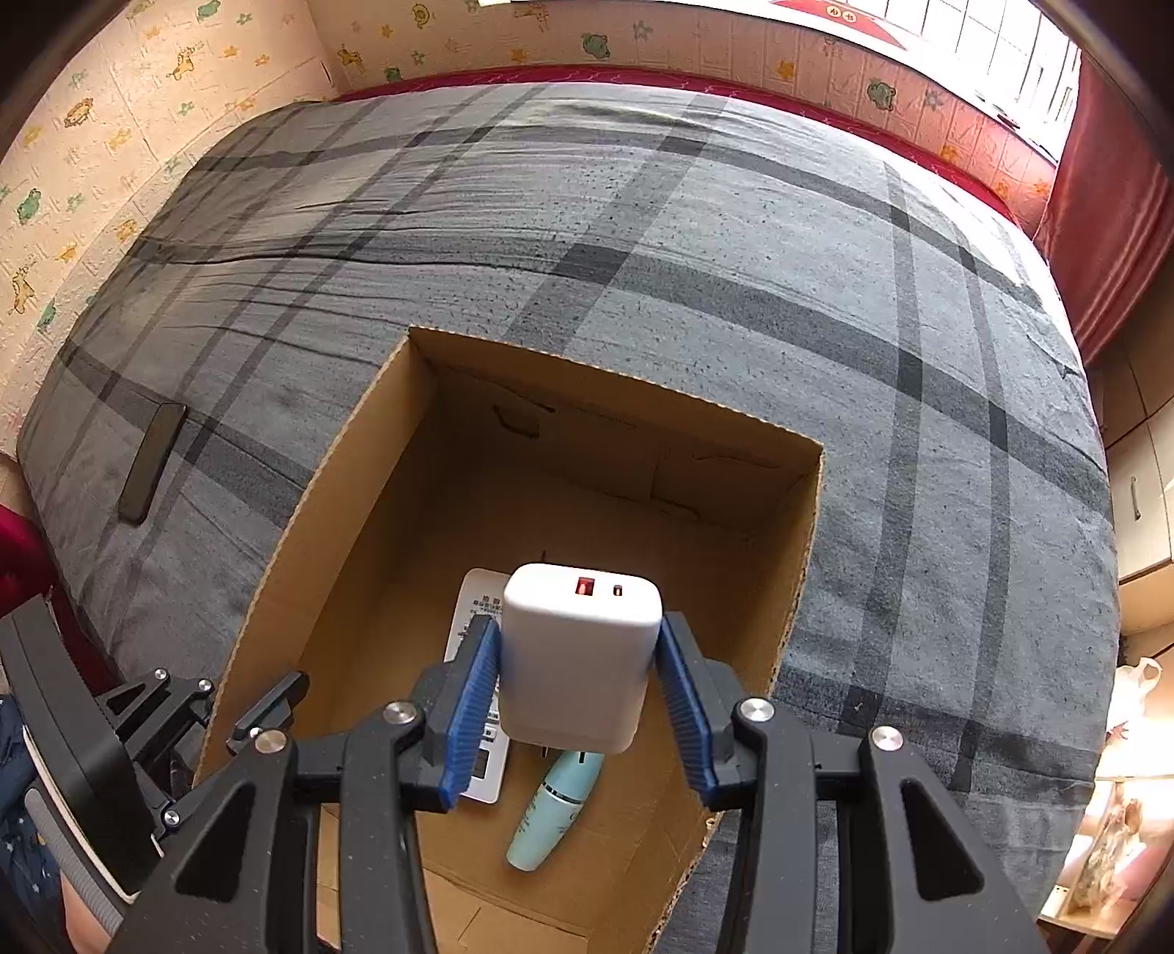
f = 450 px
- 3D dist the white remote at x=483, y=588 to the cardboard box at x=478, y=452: 0.102 m
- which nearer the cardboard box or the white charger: the white charger
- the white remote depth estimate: 0.248 m
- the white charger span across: 0.037 m
